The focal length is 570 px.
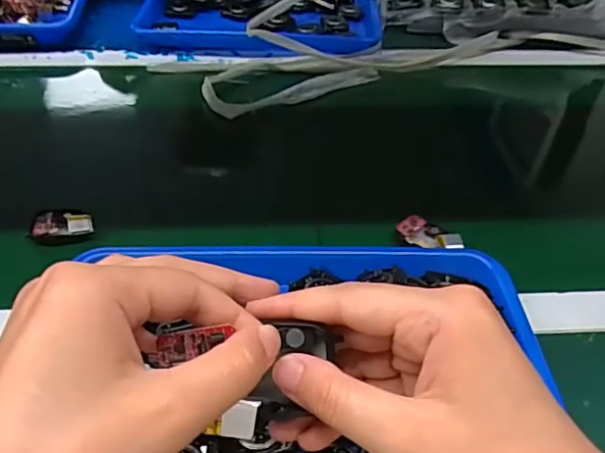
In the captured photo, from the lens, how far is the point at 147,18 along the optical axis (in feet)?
2.636

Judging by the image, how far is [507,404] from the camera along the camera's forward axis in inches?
6.96

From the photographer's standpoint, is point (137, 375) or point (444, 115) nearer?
point (137, 375)

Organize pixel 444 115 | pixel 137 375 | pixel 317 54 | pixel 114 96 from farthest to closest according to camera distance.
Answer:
pixel 444 115, pixel 114 96, pixel 317 54, pixel 137 375

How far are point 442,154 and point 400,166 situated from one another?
164mm

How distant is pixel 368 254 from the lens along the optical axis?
16.91 inches

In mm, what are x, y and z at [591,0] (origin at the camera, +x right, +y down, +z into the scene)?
(385, -300, 774)

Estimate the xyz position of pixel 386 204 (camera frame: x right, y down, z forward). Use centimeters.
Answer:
(33.2, -8.5, 225.1)

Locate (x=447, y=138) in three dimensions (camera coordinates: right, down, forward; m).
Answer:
(0.545, -0.328, 2.156)

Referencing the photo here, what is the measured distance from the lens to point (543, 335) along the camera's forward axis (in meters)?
0.437

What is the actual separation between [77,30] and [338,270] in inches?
22.02

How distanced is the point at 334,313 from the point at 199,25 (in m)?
0.730

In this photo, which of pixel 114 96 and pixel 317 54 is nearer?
pixel 317 54

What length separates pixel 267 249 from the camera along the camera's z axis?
16.24 inches

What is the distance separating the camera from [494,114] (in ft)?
6.734

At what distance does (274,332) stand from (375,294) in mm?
39

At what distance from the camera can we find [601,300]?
1.470 feet

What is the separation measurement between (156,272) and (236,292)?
51mm

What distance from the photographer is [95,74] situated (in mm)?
990

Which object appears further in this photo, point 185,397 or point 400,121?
point 400,121

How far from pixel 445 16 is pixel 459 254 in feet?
1.567

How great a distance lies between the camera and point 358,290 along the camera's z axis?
20.3 cm

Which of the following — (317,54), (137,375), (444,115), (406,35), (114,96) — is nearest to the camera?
(137,375)
